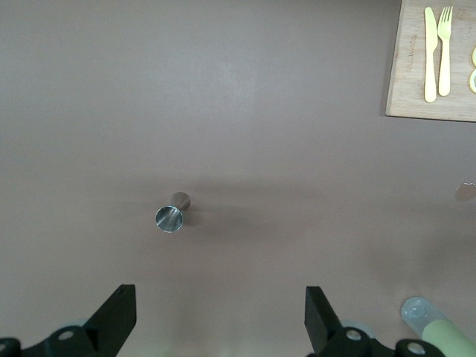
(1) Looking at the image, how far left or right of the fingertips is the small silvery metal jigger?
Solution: I'd say 11.5 cm left.
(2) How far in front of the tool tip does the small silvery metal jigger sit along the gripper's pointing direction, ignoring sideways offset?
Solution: About 33.9 cm along the axis.
